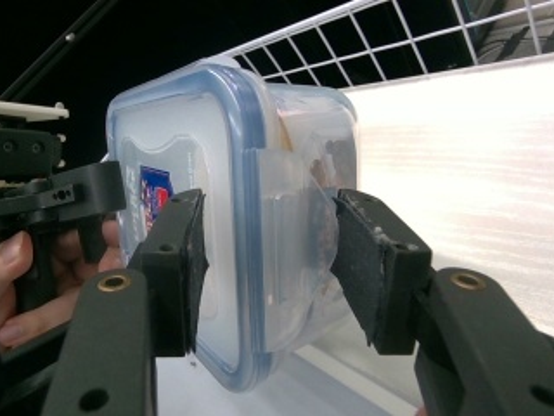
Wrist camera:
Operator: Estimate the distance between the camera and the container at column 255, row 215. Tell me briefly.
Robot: 8.7 centimetres from the camera.
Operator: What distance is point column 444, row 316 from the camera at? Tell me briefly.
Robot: Maybe 6.6 centimetres.
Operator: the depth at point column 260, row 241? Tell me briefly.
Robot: 8.8 centimetres, roughly.
